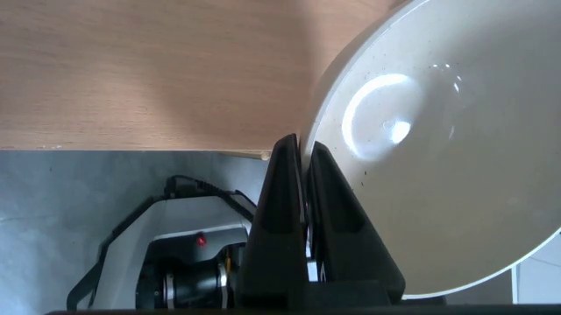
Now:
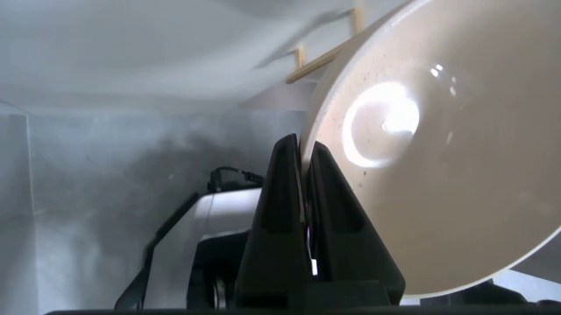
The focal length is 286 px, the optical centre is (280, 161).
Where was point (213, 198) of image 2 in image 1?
[166, 203]
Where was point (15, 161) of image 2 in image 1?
out of view
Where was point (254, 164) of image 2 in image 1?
[211, 171]
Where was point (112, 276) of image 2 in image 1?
[70, 265]
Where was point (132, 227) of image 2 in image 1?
[91, 223]
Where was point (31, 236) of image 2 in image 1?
out of view
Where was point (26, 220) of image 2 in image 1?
out of view
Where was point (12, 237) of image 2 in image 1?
out of view
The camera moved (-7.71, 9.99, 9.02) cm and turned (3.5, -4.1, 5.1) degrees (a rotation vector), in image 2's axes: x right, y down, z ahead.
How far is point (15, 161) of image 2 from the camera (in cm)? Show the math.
Same point in image 1: out of view, so can't triangulate
Depth ≈ 57.1 cm
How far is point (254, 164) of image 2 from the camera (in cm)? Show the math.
Same point in image 1: (211, 171)
Lens distortion: small
Corrected for the turn = (211, 171) rotated by (-3.5, 4.1, -5.1) degrees = (234, 193)
Parallax in y = 193 − 164 = 29 px
Pixels from centre = 193 − 161 = 32 px
Depth = (focal length × move down − pixels from centre × move ahead) / parallax = (286 × 9.99 − 32 × 9.02) / 29 = (2857.14 − 288.64) / 29 = 2568.5 / 29 = 88.6 cm
